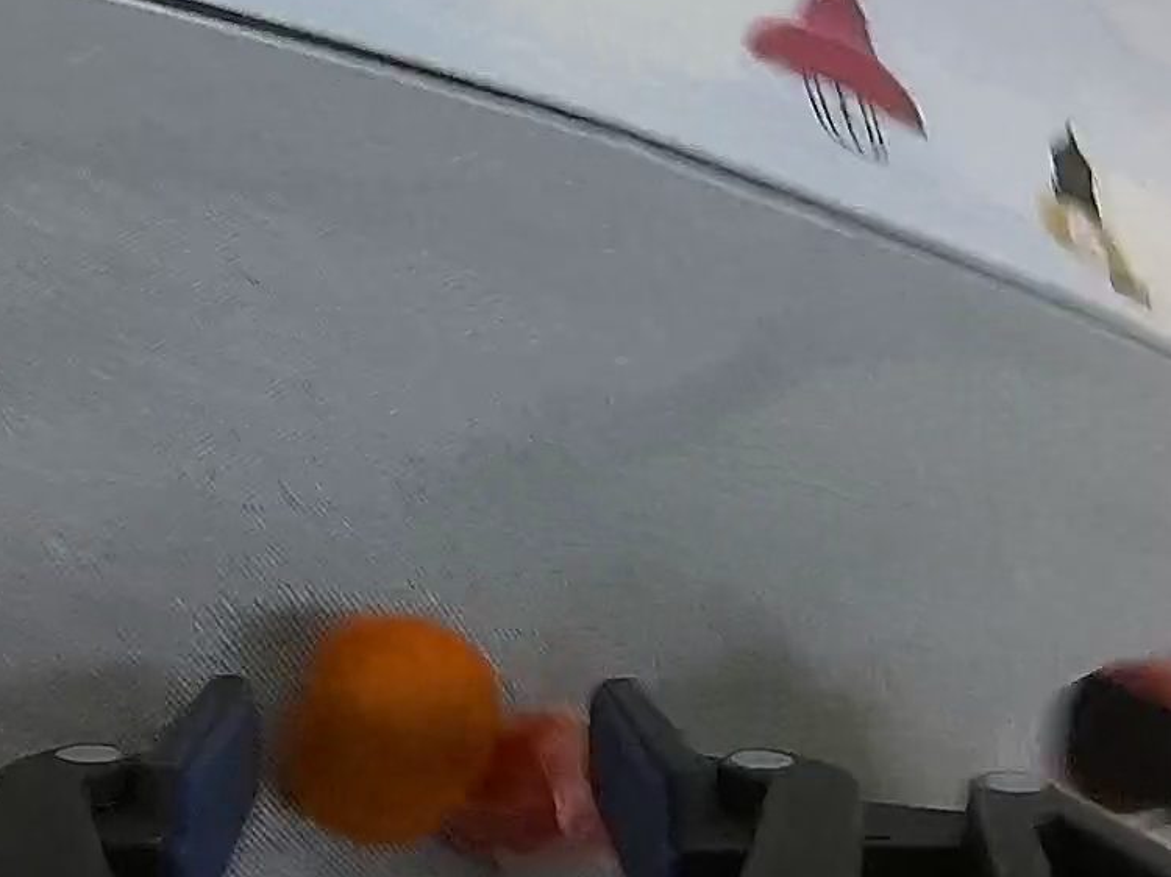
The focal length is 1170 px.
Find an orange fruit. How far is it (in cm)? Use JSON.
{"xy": [391, 735], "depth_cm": 15.5}
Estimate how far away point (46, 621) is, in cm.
17.8
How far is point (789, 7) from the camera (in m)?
0.360
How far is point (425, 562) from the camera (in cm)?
21.6
